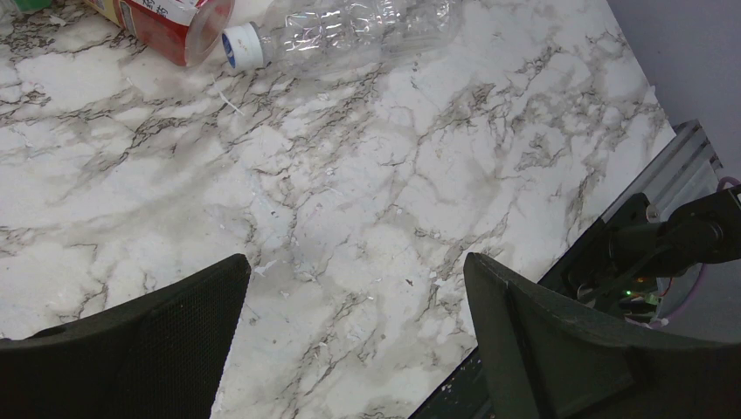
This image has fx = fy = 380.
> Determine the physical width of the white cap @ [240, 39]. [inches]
1.0
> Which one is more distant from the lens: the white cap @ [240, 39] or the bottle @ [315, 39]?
bottle
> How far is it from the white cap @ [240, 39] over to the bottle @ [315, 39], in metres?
0.092
